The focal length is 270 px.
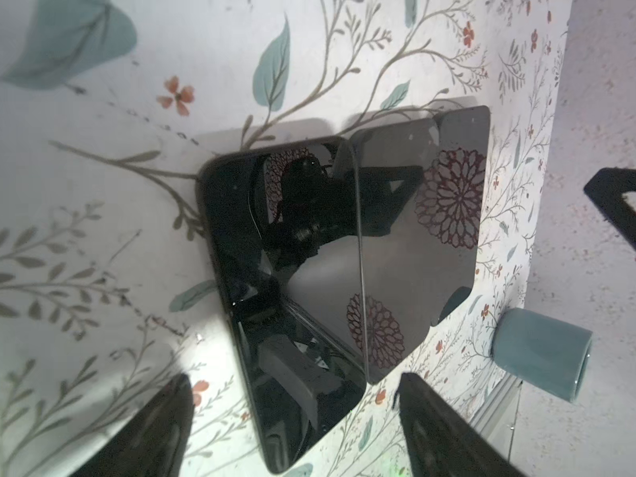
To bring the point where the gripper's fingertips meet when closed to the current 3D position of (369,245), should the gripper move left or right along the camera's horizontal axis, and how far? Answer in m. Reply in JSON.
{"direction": "right", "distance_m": 0.035}

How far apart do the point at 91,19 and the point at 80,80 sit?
1.5 centimetres

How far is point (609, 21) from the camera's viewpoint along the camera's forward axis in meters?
0.333

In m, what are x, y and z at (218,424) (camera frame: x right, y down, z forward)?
(-0.044, 0.076, 0.113)

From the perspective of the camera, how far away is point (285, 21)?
4.00 inches

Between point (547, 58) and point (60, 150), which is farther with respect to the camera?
point (547, 58)

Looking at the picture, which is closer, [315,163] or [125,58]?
[125,58]

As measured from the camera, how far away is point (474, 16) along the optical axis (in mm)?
187

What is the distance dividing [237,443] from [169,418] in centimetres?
6.4

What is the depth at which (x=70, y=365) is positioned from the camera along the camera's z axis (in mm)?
76

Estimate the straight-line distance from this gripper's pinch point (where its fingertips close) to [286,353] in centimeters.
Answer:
2.8

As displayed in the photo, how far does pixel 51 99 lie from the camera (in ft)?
0.209

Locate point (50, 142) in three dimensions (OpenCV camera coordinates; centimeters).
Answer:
(-7.1, -2.4, 6.5)

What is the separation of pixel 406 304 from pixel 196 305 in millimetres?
134

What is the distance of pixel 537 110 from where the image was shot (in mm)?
299

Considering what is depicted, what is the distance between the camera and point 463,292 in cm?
23.8

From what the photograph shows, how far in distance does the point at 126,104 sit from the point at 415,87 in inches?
5.86

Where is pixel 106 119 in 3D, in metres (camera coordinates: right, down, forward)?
(-0.061, -0.032, 0.072)

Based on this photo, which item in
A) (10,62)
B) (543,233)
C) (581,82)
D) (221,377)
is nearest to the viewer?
(10,62)

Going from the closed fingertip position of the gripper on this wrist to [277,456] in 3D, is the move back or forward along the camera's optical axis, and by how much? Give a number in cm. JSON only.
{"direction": "forward", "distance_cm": 3.6}

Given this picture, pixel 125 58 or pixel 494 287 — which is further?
pixel 494 287

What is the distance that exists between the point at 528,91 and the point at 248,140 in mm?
303

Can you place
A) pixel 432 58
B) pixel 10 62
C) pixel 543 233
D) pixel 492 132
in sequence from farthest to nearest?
pixel 543 233 > pixel 492 132 > pixel 432 58 > pixel 10 62

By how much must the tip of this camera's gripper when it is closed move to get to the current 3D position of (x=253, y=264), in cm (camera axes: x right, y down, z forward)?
(-1.7, -4.1, 0.6)

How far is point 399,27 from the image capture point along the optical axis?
0.142 m

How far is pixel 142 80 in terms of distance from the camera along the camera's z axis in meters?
0.076

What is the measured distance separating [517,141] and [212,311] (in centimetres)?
31.9
